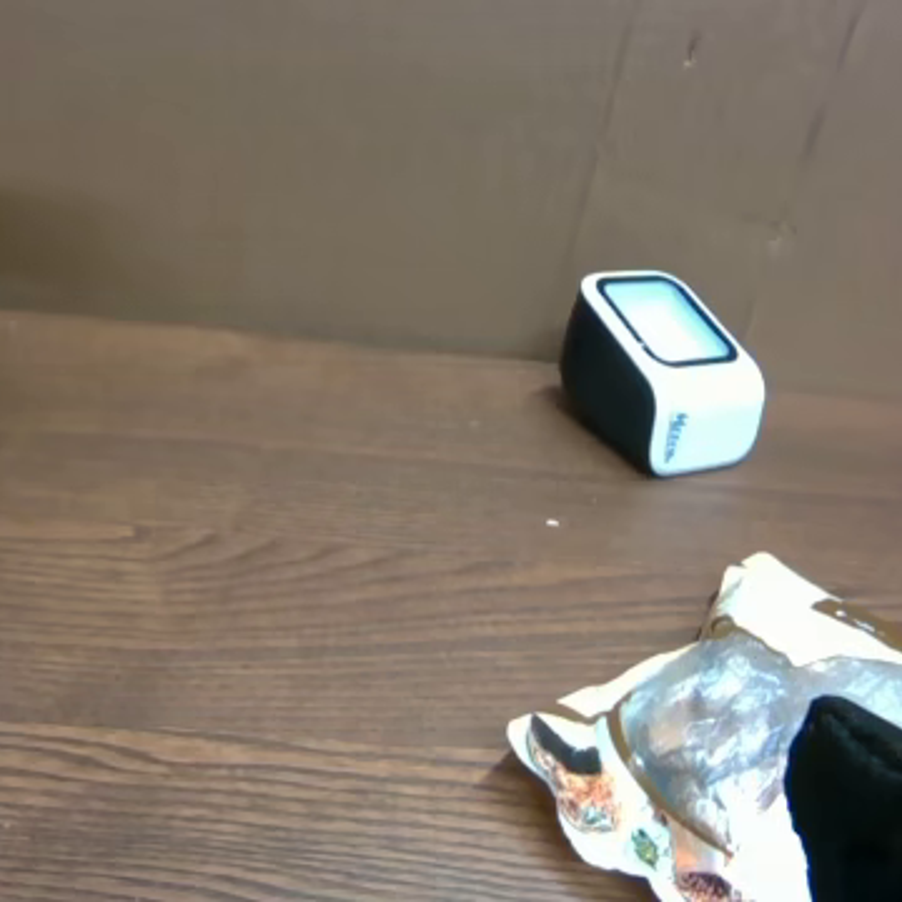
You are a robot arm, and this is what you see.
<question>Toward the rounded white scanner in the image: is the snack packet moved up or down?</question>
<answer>up</answer>
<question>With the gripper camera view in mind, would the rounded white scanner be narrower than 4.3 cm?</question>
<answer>nope</answer>
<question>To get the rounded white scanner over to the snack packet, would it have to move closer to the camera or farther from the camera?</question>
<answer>closer</answer>
